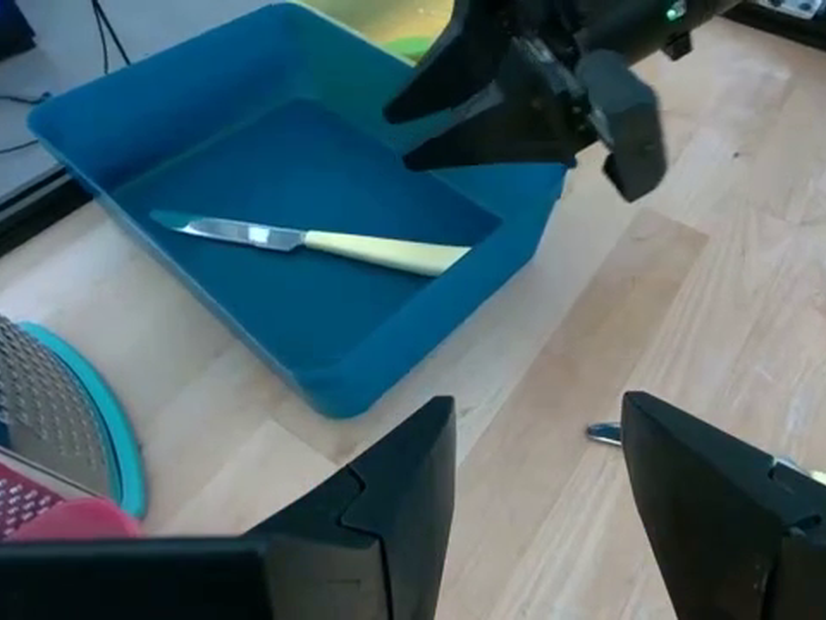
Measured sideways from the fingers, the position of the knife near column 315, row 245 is 0.112 metres left.
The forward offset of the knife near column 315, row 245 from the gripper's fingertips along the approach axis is 0.235 metres.
